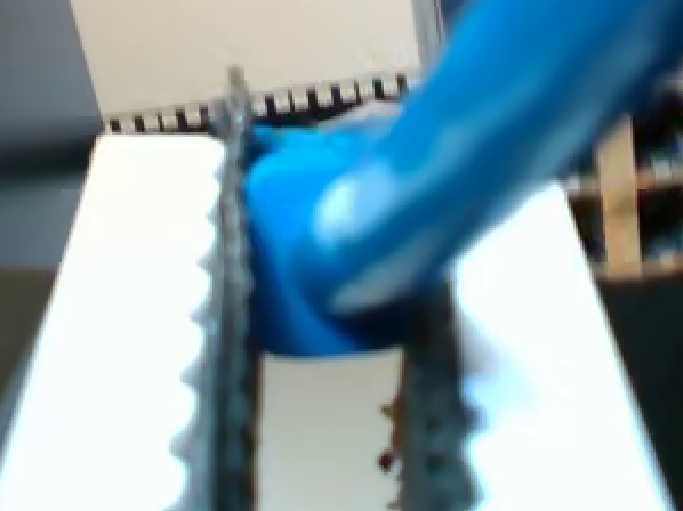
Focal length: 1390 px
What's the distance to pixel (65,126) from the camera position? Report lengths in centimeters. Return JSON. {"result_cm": 61.1}
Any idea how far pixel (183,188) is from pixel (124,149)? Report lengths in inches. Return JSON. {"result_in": 0.3}
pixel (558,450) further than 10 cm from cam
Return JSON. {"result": false}
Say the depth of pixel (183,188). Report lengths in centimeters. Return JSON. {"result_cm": 10.3}
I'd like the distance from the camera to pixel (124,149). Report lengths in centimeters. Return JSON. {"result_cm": 10.8}
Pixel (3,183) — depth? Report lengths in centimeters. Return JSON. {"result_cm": 51.3}
